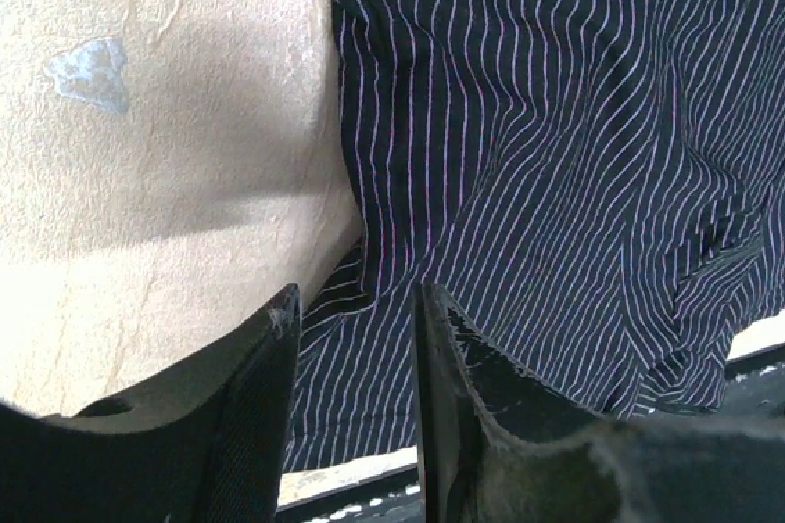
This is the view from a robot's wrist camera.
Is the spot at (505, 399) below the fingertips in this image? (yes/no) Yes.
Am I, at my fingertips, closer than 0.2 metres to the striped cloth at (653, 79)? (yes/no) Yes.
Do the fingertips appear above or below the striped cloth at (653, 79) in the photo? Below.
